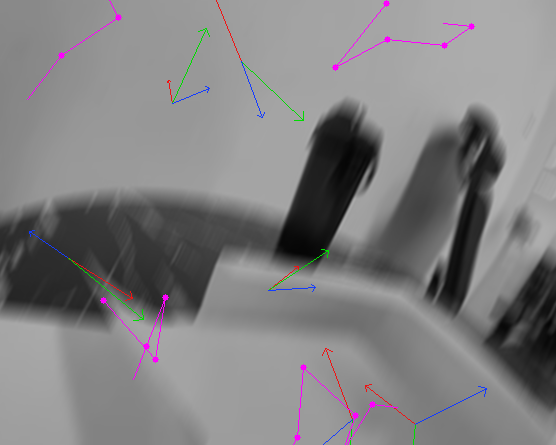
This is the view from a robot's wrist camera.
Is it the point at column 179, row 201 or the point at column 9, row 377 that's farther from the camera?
point at column 179, row 201
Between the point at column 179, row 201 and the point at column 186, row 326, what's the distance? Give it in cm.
39
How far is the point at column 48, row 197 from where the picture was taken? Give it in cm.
59
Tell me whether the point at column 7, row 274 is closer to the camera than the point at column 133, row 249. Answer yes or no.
yes
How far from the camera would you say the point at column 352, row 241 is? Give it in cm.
110
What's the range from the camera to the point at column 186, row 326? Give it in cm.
21
